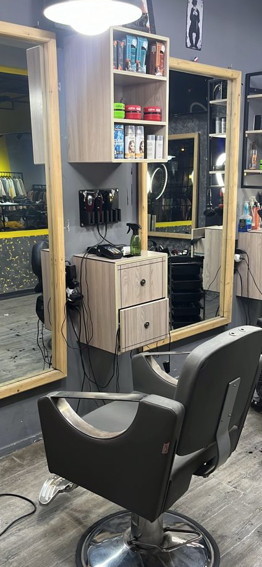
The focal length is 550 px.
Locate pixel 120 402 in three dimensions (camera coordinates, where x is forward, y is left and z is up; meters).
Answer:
(2.38, 0.05, -0.52)

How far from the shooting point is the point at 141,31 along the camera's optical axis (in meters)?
2.91

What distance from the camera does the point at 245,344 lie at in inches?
69.8

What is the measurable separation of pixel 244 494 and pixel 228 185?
7.44ft

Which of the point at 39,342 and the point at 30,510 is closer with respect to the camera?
the point at 30,510

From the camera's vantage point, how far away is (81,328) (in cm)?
318

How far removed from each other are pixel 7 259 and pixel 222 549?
1693mm

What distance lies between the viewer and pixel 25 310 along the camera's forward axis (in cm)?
298

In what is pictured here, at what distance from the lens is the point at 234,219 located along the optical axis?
4148mm

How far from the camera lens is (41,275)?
300 cm

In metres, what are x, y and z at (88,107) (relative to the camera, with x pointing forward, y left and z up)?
(2.84, 0.22, 0.89)

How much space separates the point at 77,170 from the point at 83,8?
1071 millimetres

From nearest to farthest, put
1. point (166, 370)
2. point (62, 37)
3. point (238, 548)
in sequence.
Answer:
point (238, 548)
point (62, 37)
point (166, 370)

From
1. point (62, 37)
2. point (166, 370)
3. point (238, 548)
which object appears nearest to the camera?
point (238, 548)

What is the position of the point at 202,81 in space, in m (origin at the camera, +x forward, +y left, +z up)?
(3.72, -0.47, 1.34)

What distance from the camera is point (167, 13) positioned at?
11.1 feet

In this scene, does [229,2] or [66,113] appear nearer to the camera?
[66,113]

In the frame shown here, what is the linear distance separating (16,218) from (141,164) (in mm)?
899

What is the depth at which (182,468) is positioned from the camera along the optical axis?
6.07 feet

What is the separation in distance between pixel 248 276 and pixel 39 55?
230 centimetres

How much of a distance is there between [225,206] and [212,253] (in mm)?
363

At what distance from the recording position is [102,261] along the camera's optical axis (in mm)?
2971

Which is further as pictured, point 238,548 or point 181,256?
point 181,256
